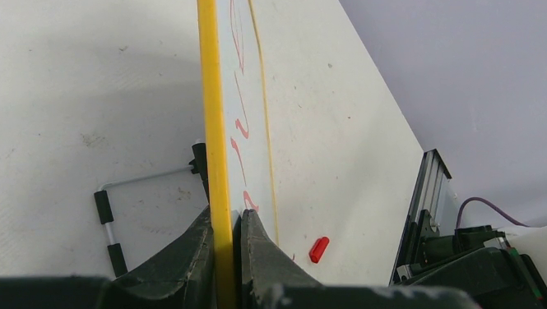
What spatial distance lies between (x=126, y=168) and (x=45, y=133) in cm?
6.9

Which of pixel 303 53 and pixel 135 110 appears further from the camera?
pixel 303 53

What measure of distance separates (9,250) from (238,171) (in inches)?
7.74

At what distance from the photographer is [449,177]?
921mm

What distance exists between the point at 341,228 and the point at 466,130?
485 mm

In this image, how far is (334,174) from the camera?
0.552 metres

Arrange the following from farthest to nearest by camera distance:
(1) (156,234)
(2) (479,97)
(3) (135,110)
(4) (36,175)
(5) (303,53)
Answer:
(2) (479,97) → (5) (303,53) → (3) (135,110) → (1) (156,234) → (4) (36,175)

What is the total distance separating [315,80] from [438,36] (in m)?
0.335

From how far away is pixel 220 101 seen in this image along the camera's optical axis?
0.118 m

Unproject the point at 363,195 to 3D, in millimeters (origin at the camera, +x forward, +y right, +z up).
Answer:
(599, 147, -68)

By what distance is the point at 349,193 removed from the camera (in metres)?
0.569

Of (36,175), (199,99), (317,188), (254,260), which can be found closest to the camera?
(254,260)

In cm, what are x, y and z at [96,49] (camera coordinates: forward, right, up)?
(31.7, -16.2, 9.6)

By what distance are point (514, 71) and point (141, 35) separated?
714 millimetres

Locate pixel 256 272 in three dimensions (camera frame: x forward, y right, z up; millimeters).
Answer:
(79, -4, -27)

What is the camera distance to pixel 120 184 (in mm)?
296

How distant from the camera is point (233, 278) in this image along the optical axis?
7.5cm

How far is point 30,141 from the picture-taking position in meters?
0.253

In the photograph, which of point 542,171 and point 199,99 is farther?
point 542,171

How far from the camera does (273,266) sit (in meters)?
0.083

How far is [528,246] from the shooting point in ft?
0.675

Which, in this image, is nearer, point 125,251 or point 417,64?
point 125,251

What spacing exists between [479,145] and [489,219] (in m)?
0.220
